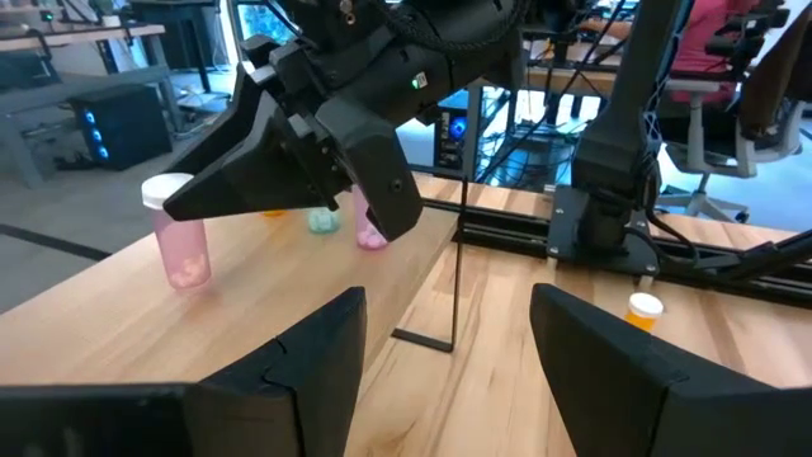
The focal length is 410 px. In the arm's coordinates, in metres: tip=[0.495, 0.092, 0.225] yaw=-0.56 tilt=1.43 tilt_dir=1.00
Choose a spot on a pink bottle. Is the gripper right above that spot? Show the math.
Pink bottle: pixel (182, 235)
Going straight down, the gripper lands: below the picture
Offset right in the picture ~ -0.130 m
Offset up in the picture ~ 0.102 m
Picture right, in the arm's axes = (cos(yaw), sin(yaw)) = (cos(-0.56), sin(-0.56)) = (0.847, -0.531)
Picture up, in the arm's axes = (-sin(yaw), cos(yaw)) = (0.531, 0.847)
Move = offset right * picture right + offset up * picture up = -0.130 * (0.847, -0.531) + 0.102 * (0.531, 0.847) = (-0.056, 0.155) m
Goal = tip + move = (0.495, 0.092) + (-0.056, 0.155) = (0.439, 0.247) m
Length of the move = sqrt((-0.056)**2 + 0.155**2) = 0.165 m
Lined up (within 0.02 m)? 0.165 >= 0.02, so no
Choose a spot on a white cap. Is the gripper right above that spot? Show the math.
White cap: pixel (161, 184)
Going straight down, the gripper lands: below the picture
Offset right in the picture ~ -0.133 m
Offset up in the picture ~ 0.101 m
Picture right, in the arm's axes = (cos(yaw), sin(yaw)) = (cos(-0.56), sin(-0.56)) = (0.847, -0.531)
Picture up, in the arm's axes = (-sin(yaw), cos(yaw)) = (0.531, 0.847)
Move = offset right * picture right + offset up * picture up = -0.133 * (0.847, -0.531) + 0.101 * (0.531, 0.847) = (-0.059, 0.156) m
Goal = tip + move = (0.495, 0.092) + (-0.059, 0.156) = (0.436, 0.248) m
Length of the move = sqrt((-0.059)**2 + 0.156**2) = 0.167 m
Lined up (within 0.02 m)? 0.167 >= 0.02, so no
